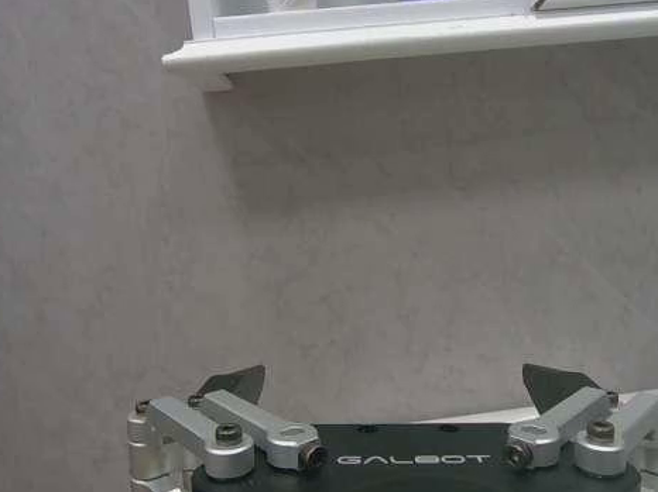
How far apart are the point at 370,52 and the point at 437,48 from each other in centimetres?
5.4

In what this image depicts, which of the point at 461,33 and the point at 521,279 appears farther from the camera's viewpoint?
the point at 521,279

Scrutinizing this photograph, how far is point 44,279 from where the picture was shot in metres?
0.59

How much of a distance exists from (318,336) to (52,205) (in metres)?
0.30

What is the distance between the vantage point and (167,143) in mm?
566

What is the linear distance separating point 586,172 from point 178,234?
1.391 ft

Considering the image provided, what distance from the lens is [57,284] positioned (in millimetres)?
590

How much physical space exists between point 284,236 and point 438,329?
0.619 feet

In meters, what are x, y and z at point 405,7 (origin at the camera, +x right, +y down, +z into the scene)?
(0.062, -0.191, 0.445)

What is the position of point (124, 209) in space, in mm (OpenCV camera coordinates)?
(-203, -37, 576)

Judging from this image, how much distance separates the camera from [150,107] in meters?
0.56

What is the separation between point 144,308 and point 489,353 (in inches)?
14.37

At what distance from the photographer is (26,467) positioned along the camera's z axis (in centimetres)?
61.9

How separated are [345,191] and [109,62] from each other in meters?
0.26

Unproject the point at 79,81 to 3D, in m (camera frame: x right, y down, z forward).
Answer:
(-0.242, -0.161, 0.563)

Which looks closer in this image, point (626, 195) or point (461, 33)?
point (461, 33)

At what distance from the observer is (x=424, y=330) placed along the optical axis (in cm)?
58.7

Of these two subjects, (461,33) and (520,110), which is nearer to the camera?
(461,33)

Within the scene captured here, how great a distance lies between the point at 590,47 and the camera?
543 millimetres

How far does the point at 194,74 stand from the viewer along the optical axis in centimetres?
47.1

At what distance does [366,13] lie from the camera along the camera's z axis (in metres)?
0.45
